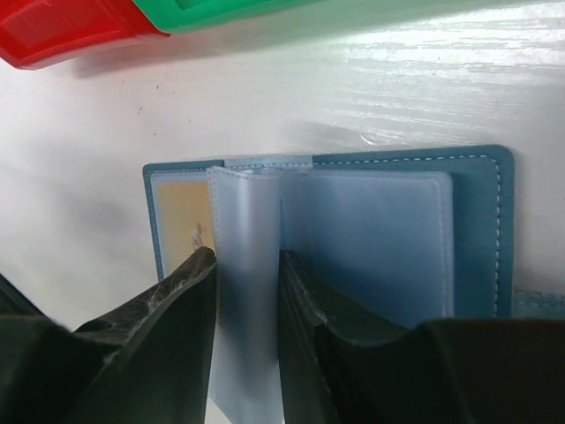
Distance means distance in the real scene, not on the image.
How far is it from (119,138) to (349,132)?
5.31 inches

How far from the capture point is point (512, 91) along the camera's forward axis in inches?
4.04

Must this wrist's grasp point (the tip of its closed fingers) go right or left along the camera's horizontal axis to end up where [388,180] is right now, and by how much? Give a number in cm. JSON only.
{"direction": "right", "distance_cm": 4.5}

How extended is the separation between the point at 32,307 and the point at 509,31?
1.328ft

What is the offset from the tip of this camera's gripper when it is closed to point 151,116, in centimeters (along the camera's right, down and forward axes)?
(-5.1, -6.5, 3.5)

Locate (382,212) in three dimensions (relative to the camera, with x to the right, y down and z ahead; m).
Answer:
(0.030, 0.000, 0.117)

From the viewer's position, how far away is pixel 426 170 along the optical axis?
114mm

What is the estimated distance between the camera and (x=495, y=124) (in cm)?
10.6

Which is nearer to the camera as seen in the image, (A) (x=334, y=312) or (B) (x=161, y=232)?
(A) (x=334, y=312)

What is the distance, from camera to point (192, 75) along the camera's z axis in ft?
0.536

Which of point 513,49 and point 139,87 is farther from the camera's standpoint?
point 139,87

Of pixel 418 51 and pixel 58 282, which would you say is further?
pixel 58 282

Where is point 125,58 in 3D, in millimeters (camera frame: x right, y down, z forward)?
(-79, -78, 186)

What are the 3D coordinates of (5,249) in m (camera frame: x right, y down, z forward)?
(-0.272, 0.037, 0.352)

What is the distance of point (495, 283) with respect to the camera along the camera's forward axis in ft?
0.359

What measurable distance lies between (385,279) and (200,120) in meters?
0.103

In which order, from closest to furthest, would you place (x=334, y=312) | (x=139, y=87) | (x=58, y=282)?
(x=334, y=312), (x=139, y=87), (x=58, y=282)

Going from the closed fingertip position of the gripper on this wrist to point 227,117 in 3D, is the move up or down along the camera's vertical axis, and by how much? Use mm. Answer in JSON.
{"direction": "up", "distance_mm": 57}

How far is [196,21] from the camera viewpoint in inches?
4.53

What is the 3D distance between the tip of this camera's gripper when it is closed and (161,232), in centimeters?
7.0

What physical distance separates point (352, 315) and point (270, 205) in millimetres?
48

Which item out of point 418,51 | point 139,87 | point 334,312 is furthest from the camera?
point 139,87

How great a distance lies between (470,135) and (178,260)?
142mm

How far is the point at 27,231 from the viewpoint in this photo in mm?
307

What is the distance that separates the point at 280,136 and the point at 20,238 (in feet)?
0.979

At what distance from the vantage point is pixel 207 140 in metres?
0.167

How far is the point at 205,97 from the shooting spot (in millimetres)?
162
